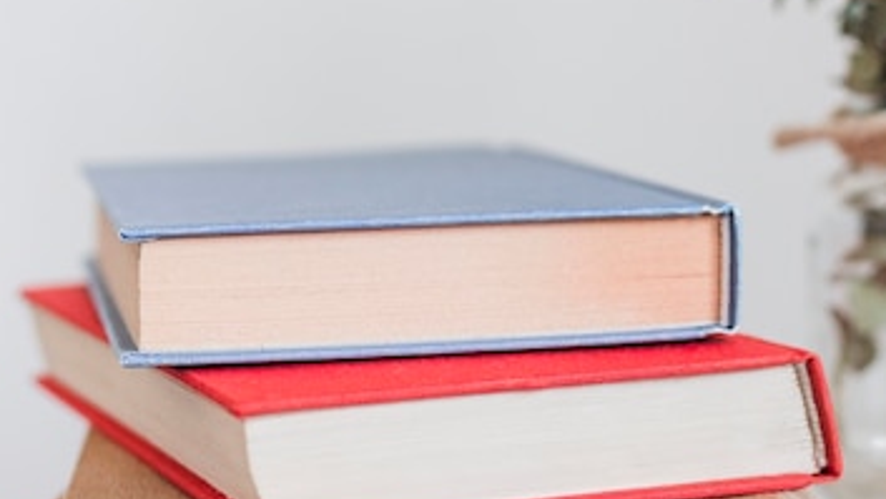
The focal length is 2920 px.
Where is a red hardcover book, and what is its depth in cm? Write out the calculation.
Location: (448, 430)
Edges: (41, 377), (832, 437)
Span in pixels = √((832 − 41)² + (437 − 377)²) = 793 px
True span ≈ 14.1 cm
Distance = focal length × true span ÷ span in pixels = 2920 × 14.1 ÷ 793 = 51.9 cm
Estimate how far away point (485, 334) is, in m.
0.540
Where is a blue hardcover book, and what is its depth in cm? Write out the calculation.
Location: (402, 257)
Edges: (96, 257), (734, 257)
Span in pixels = 734 − 96 = 638 px
True span ≈ 11.8 cm
Distance = focal length × true span ÷ span in pixels = 2920 × 11.8 ÷ 638 = 54.0 cm
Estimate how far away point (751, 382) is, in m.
0.529
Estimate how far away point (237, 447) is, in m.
0.505
